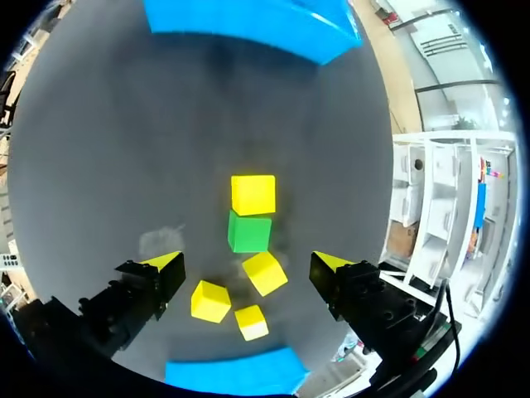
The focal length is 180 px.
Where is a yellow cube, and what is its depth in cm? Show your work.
Location: (252, 195)
Edge pixels: (253, 174), (253, 215)
Span in pixels = 215 - 174 = 41 px
Real span ≈ 3.0 cm
Distance from the camera = focal length × real span / span in pixels = 180 × 3.0 / 41 = 13.2 cm
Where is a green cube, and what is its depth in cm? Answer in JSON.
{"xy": [249, 230], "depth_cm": 13.3}
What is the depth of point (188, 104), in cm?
13.4
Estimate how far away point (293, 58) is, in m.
0.15
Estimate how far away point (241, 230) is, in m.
0.13
